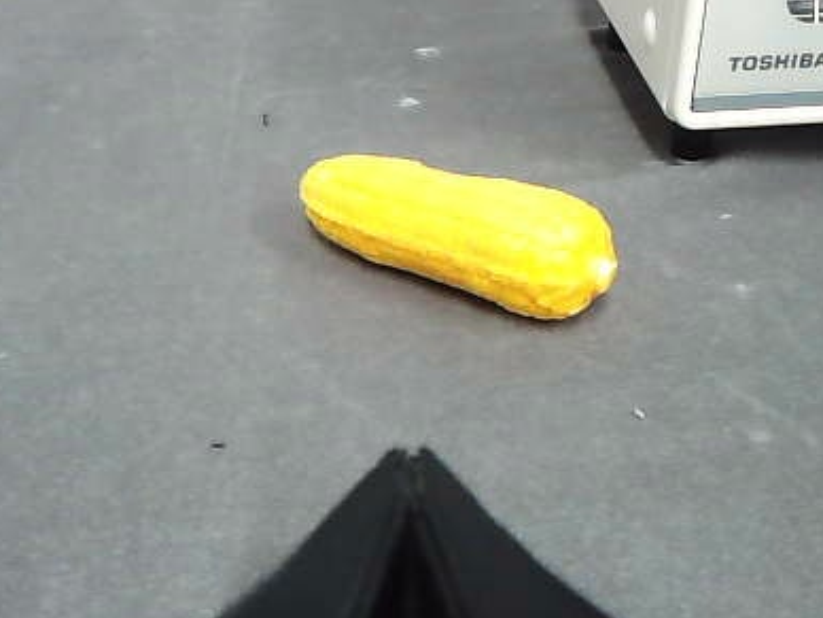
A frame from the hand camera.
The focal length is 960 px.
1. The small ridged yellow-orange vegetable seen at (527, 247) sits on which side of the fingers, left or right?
The small ridged yellow-orange vegetable seen at (527, 247)? right.
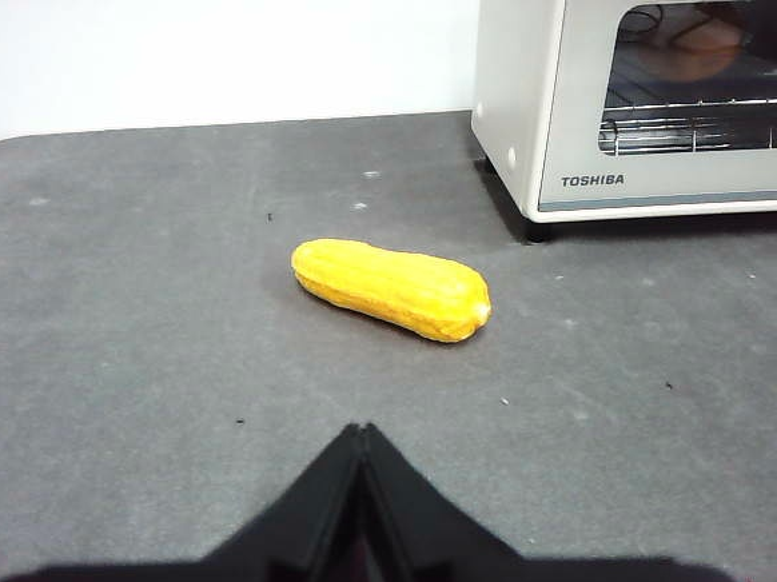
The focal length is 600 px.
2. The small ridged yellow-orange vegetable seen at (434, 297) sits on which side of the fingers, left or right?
The small ridged yellow-orange vegetable seen at (434, 297)? right.
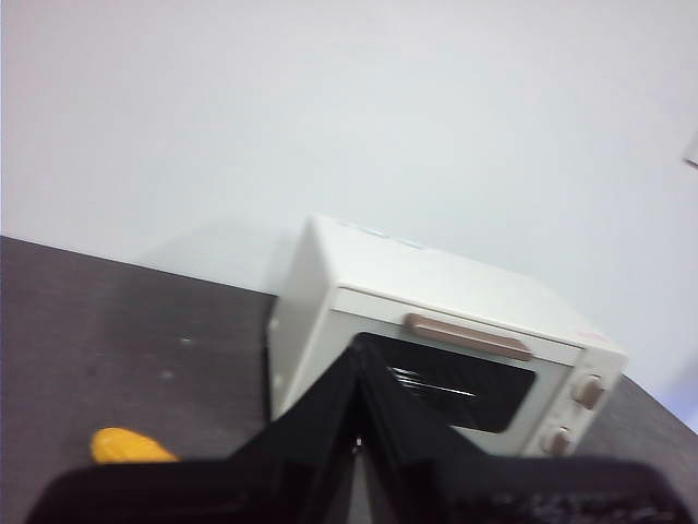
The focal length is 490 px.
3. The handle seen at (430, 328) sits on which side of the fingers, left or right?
The handle seen at (430, 328)? right.
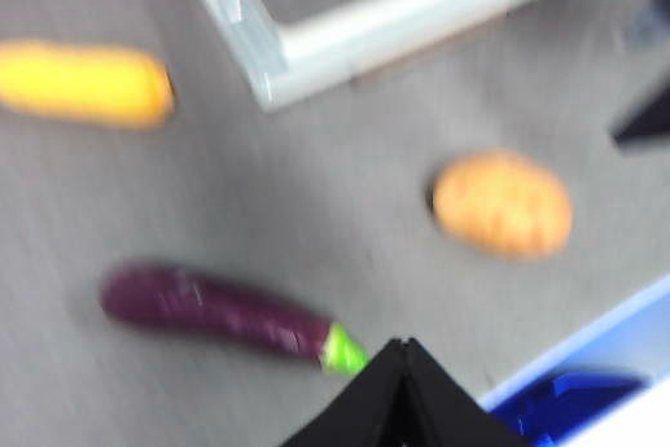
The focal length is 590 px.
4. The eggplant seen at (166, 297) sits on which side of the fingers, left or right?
The eggplant seen at (166, 297)? left.
